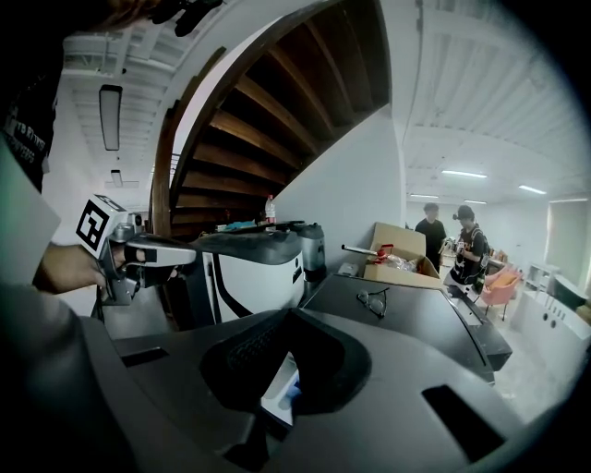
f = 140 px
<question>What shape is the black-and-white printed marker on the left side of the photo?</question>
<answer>The marker is square.</answer>
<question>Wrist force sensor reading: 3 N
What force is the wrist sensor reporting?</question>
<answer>The wrist sensor is reporting a force of 3 N.</answer>
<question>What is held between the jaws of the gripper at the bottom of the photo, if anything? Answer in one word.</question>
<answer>Nothing</answer>
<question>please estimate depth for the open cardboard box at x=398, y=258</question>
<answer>86.9 centimetres</answer>
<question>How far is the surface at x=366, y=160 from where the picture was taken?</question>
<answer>134.9 centimetres</answer>
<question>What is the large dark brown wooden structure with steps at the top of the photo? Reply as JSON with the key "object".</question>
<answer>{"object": "staircase"}</answer>
